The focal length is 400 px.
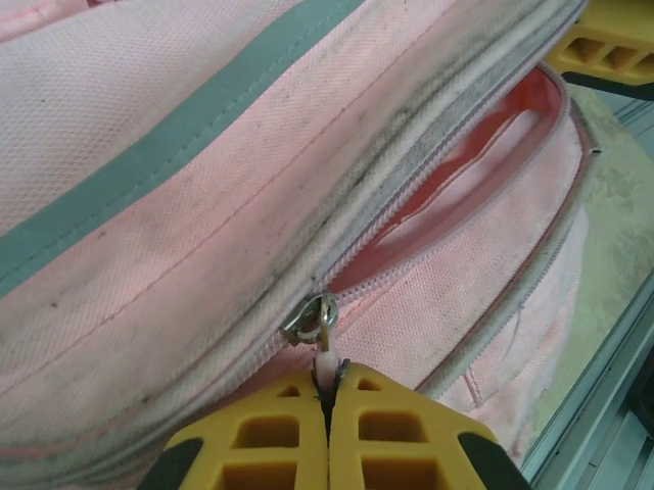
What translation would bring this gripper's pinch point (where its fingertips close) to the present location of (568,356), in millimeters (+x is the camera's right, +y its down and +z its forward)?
(193, 56, 217)

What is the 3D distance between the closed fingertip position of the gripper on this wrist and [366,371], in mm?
13

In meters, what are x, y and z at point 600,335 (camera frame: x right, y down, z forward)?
(0.236, 0.079, 0.335)

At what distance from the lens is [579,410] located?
296mm

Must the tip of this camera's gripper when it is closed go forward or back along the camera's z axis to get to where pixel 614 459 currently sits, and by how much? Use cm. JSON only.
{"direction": "forward", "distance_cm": 19.3}

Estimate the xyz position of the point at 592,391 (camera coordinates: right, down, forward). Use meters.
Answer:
(0.213, 0.118, 0.311)

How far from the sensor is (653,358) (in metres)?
0.35

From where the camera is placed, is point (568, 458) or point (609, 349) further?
point (609, 349)

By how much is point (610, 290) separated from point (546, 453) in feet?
0.60

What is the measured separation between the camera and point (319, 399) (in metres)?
0.08

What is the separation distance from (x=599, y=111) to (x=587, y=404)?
39.7 cm

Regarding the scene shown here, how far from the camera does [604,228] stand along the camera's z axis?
407 mm

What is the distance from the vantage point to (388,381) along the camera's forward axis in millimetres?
83

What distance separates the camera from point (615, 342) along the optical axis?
343 millimetres

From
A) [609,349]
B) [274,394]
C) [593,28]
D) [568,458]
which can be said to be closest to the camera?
[274,394]

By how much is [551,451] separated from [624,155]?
1.320 feet

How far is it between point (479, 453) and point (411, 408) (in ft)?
0.05

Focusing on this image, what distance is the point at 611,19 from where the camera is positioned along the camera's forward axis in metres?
0.13

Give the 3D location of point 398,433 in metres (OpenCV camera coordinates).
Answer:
(0.014, 0.035, 0.073)

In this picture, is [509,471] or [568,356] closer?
[509,471]

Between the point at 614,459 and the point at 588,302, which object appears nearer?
the point at 614,459

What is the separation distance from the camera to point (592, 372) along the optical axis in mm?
318

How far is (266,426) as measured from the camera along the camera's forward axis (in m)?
0.07

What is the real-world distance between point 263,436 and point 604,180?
0.51m

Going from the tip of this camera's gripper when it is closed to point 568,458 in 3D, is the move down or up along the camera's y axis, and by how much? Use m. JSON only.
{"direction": "down", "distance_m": 0.115}

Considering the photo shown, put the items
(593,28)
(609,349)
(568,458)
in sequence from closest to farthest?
(593,28) < (568,458) < (609,349)
